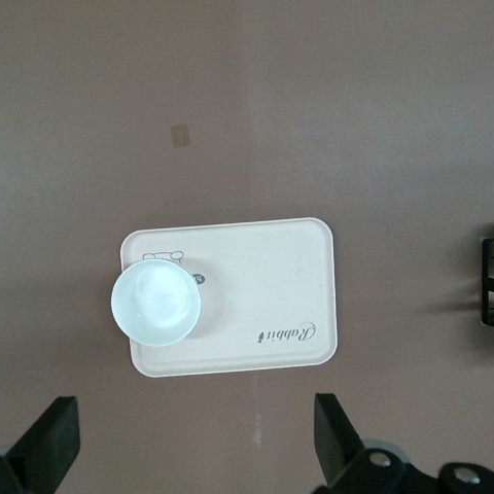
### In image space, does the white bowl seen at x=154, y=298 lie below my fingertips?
No.

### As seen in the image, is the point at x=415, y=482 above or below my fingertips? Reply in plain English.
The point at x=415, y=482 appears below the fingertips in the image.

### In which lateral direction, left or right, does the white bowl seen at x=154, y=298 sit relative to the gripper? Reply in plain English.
Compared with the jaws, the white bowl seen at x=154, y=298 is off to the left.

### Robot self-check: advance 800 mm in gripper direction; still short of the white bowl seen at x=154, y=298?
no

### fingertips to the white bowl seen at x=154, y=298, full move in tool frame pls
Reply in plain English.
The hand-frame displacement from the fingertips to the white bowl seen at x=154, y=298 is 89 mm left, 42 mm down and 406 mm forward.

